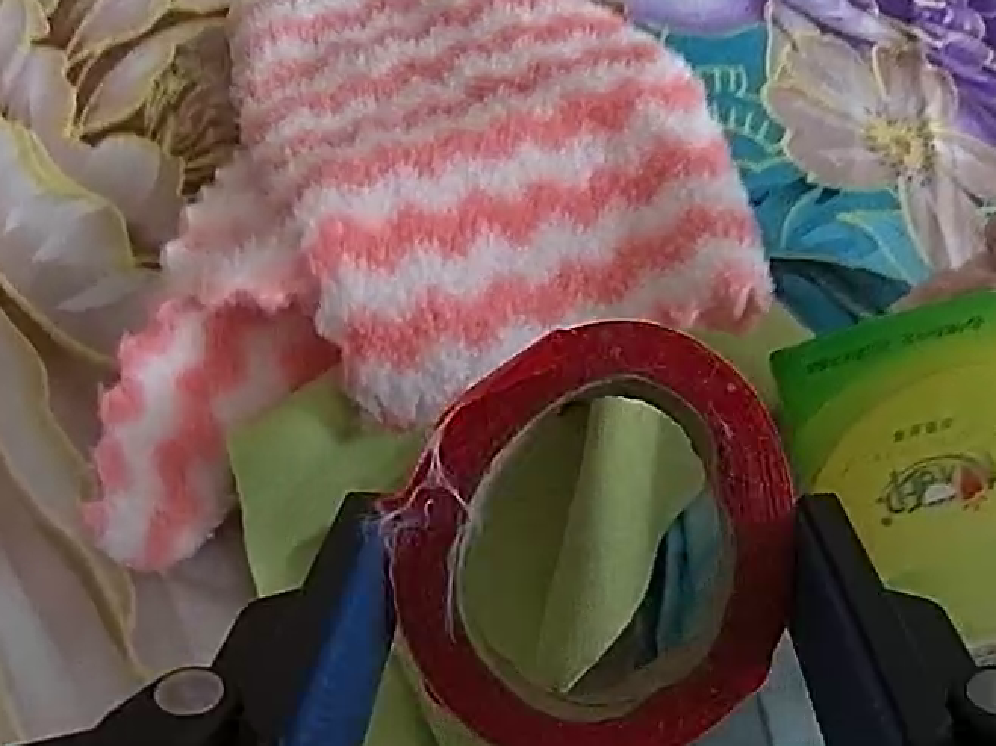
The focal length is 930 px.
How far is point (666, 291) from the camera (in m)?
0.160
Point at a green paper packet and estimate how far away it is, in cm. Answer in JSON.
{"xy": [919, 416], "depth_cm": 15.0}
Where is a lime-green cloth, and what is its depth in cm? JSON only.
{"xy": [583, 498], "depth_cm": 15.1}
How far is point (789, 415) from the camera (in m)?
0.160
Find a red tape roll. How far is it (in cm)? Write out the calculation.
Pixel: (692, 683)
Edge pixels: (428, 688), (770, 415)
Size in the image = √((770 - 428)² + (688 - 415)²) = 438 px
Actual size ≈ 5.4 cm
Distance from the camera = focal length × actual size / size in the image = 930 × 5.4 / 438 = 11.5 cm
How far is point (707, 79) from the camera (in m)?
0.256
